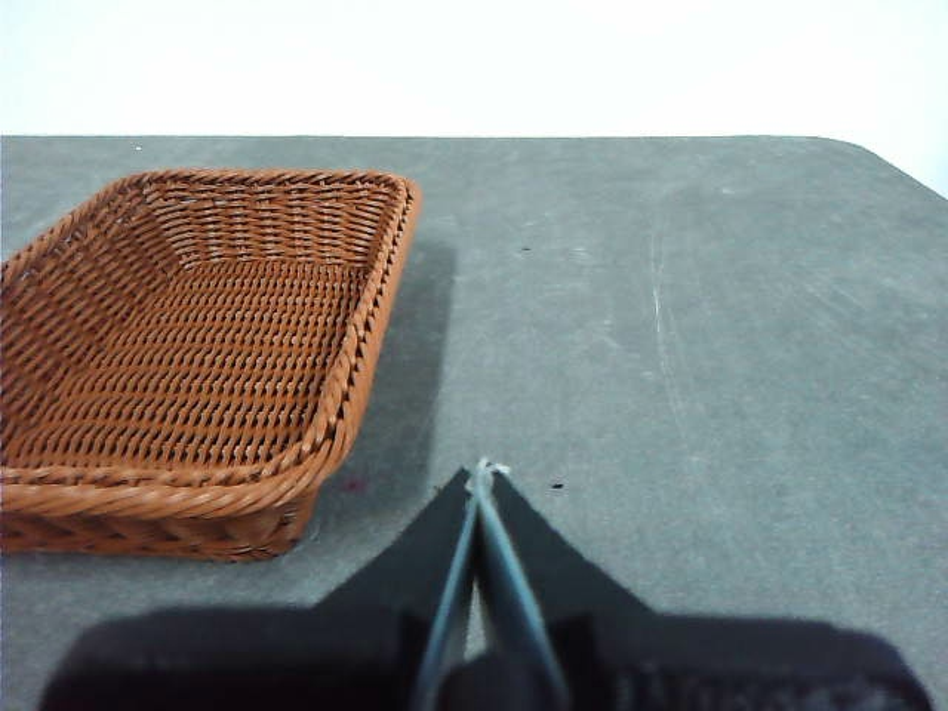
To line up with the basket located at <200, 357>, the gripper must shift left.
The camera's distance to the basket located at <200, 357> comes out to 347 mm.
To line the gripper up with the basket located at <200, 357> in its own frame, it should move 147 mm left and 55 mm down.
